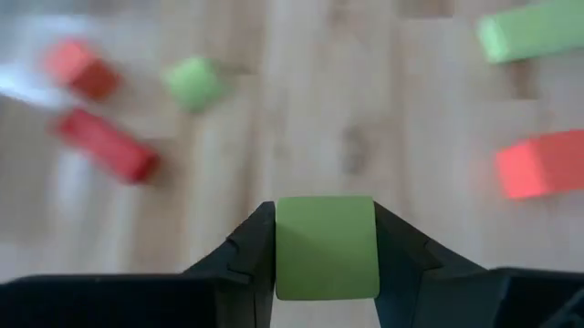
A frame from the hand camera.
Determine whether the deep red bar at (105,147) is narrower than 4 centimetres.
Yes.
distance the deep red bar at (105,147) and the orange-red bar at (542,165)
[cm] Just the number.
26.1
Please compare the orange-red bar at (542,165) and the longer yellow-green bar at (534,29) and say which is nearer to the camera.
orange-red bar
